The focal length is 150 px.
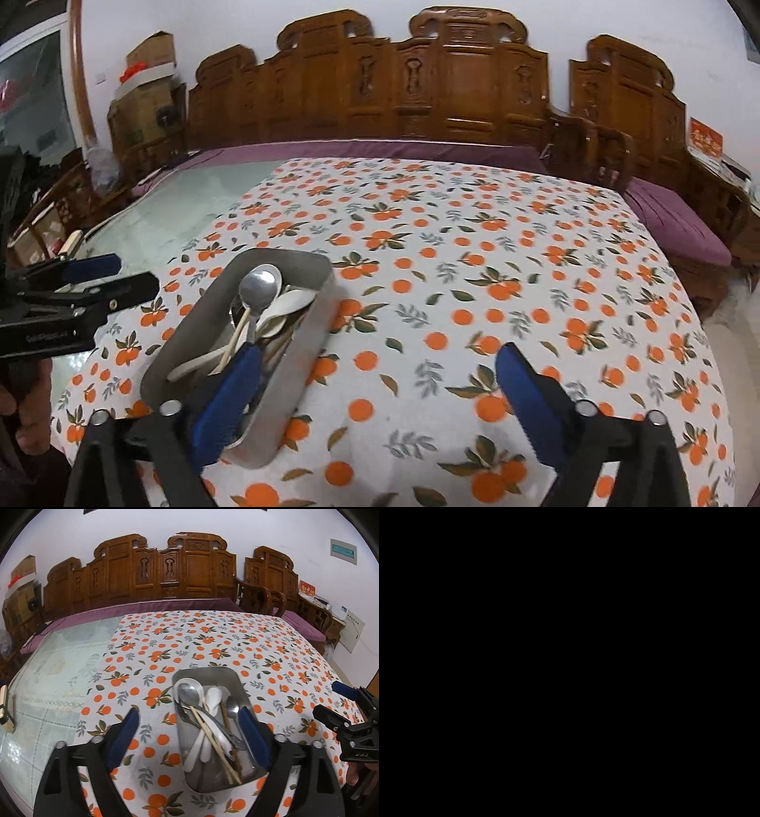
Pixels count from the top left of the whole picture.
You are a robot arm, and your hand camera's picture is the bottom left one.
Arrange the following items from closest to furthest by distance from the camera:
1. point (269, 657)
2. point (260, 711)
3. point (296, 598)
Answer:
point (260, 711)
point (269, 657)
point (296, 598)

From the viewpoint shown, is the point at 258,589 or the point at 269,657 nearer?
the point at 269,657

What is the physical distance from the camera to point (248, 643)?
0.446 metres

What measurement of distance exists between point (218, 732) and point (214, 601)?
3.659 feet

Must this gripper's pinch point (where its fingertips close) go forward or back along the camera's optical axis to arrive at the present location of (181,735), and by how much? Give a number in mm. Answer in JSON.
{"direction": "forward", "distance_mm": 98}

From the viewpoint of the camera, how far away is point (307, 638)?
81.3 cm

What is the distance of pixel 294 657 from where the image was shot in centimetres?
40.9

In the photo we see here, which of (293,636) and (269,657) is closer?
(269,657)

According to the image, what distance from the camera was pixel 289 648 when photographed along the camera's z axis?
0.450 m

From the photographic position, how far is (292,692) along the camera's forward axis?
297 mm

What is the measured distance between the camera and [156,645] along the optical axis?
421 mm

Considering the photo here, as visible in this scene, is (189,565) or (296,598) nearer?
(189,565)

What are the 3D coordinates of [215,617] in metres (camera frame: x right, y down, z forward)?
(0.116, -0.227, 0.590)

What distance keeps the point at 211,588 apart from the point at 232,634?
87.3cm

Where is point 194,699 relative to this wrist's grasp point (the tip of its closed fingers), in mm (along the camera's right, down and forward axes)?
(10, 19, 130)

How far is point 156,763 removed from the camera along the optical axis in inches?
7.50

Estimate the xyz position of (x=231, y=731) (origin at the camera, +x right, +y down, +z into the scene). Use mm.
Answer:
(73, 106, 230)

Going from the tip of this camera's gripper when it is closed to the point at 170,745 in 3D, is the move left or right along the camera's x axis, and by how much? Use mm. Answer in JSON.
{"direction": "left", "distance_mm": 30}

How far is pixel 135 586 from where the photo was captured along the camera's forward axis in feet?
3.466

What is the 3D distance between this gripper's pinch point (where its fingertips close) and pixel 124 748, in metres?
0.068

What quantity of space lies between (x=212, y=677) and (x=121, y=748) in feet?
0.776

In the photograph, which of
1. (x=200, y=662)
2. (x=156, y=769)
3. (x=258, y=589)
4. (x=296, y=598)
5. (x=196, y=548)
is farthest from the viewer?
(x=296, y=598)

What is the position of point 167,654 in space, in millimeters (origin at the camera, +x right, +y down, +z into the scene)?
(-58, -42, 389)

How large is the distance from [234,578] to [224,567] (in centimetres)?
13.1

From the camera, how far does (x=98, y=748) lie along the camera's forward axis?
6.2 cm

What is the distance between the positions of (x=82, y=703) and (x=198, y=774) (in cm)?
28.3

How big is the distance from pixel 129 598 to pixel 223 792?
1.375m
